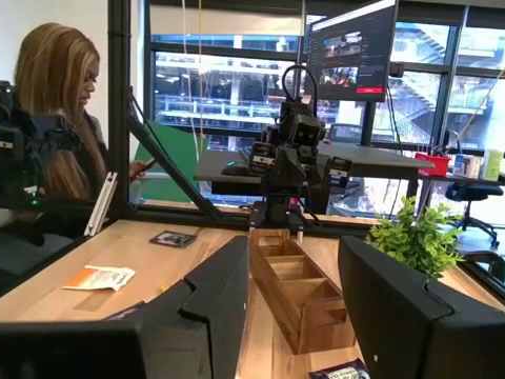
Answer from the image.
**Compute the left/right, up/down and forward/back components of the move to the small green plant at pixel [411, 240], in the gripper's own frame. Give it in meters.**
right 0.174 m; down 0.159 m; forward 0.293 m

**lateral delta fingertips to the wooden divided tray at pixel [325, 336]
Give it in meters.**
right 0.055 m

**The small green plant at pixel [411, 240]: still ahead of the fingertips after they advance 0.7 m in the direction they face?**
no

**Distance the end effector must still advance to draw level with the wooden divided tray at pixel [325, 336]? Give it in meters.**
~0.210 m

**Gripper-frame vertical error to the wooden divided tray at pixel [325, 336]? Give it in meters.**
down 0.237 m

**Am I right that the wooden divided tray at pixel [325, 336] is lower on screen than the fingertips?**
yes

